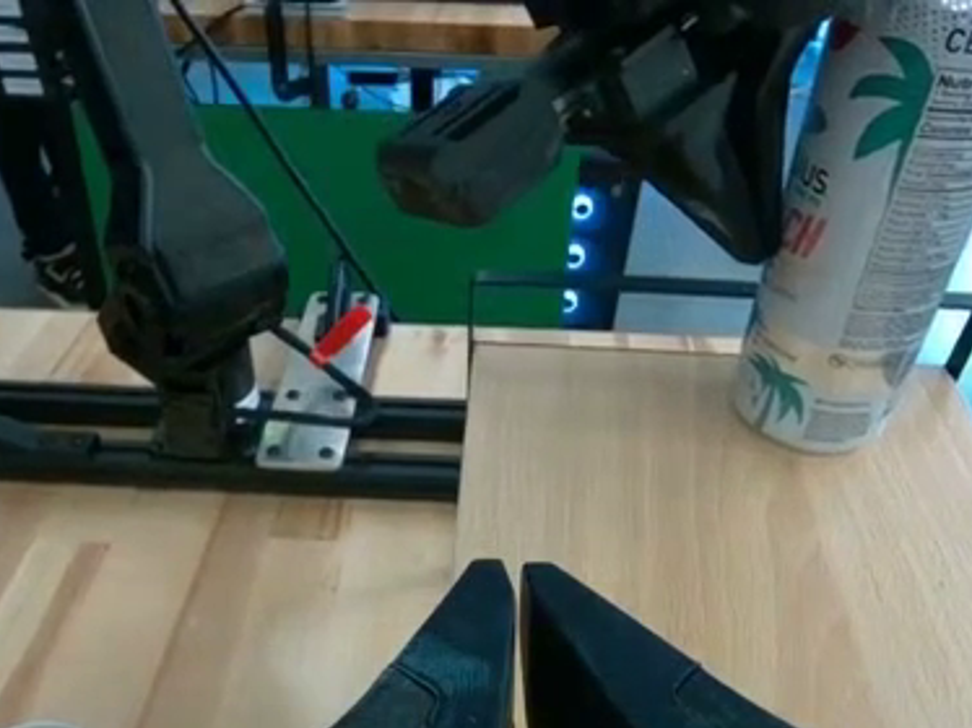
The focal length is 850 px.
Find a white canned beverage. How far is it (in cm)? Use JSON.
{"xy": [931, 66], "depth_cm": 21.8}
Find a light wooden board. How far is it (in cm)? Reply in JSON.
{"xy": [856, 575], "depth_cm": 26.5}
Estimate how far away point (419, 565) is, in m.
0.462
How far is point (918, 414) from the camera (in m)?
0.326
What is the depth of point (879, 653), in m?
0.243
